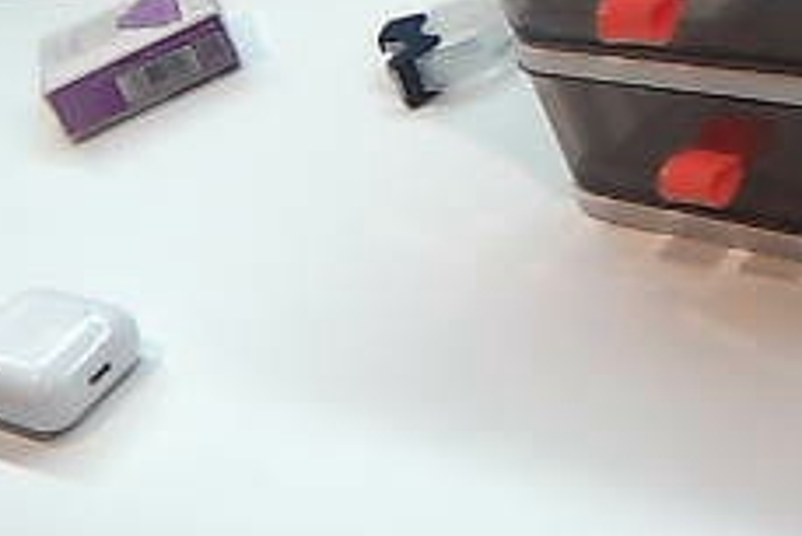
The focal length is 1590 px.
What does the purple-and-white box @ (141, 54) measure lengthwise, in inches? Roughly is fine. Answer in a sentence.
The span of the purple-and-white box @ (141, 54) along its longest direction is 3 inches.

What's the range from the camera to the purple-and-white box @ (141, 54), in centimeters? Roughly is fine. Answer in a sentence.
From where the picture was taken, the purple-and-white box @ (141, 54) is about 62 centimeters away.

